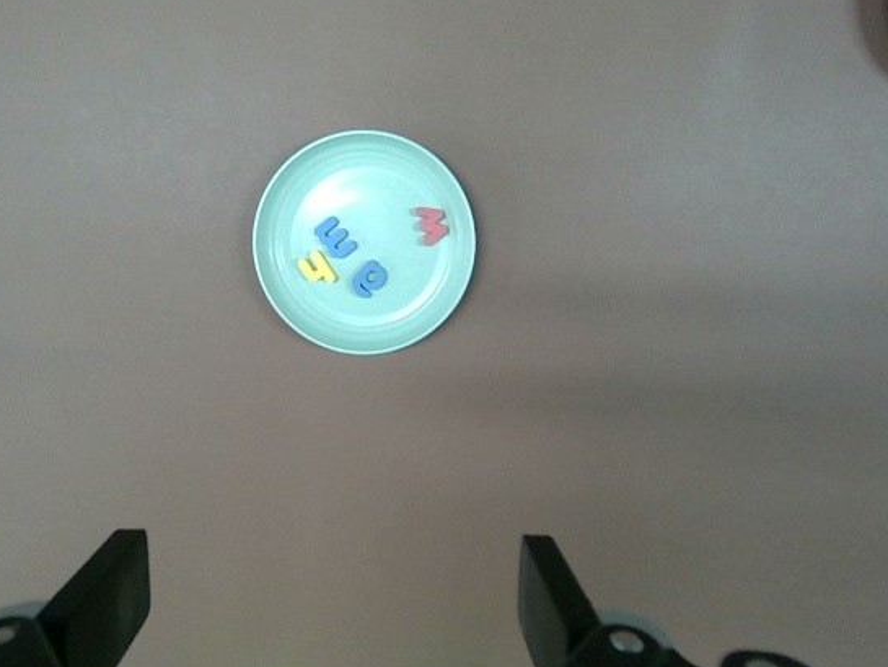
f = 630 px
jaw tip to the blue plate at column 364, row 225 distance: 44.2 cm
